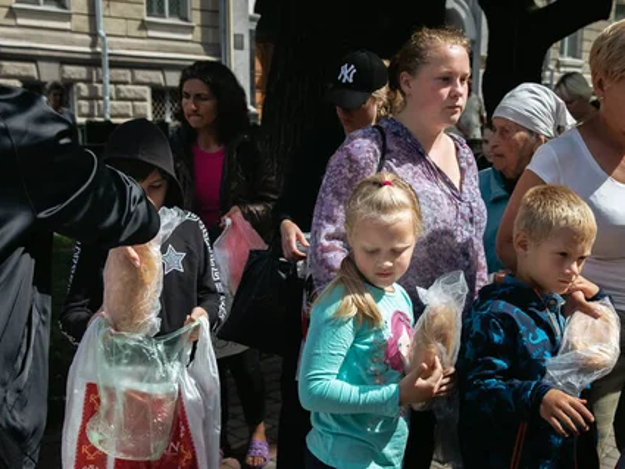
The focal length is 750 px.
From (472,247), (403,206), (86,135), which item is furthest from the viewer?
(86,135)

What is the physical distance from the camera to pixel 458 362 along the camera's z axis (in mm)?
2308

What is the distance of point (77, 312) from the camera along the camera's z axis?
116 inches

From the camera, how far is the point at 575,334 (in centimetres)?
220

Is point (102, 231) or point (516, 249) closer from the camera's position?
point (102, 231)

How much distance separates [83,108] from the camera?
19.6 m

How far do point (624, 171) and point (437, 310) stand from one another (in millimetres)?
909

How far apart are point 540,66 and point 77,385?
25.5 feet

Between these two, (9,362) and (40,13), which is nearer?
(9,362)

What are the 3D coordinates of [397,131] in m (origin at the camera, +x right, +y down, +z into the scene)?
(0.31, -0.37, 2.68)

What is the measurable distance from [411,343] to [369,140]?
77cm

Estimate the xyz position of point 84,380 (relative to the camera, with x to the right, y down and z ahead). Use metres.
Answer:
(-0.78, 0.50, 2.61)

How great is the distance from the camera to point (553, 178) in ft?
8.32

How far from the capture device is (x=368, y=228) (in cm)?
225

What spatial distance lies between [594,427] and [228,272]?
179 centimetres

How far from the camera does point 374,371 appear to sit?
2272mm

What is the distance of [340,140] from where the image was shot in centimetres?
338

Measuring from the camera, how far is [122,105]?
2024 cm

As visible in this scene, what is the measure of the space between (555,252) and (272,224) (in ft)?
5.13

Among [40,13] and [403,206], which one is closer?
[403,206]

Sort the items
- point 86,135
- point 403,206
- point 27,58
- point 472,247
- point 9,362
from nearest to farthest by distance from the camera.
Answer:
point 9,362 → point 403,206 → point 472,247 → point 86,135 → point 27,58

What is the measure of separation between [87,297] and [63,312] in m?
0.10

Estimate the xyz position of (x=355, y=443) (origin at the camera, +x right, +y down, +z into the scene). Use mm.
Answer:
(130, 636, 2274)
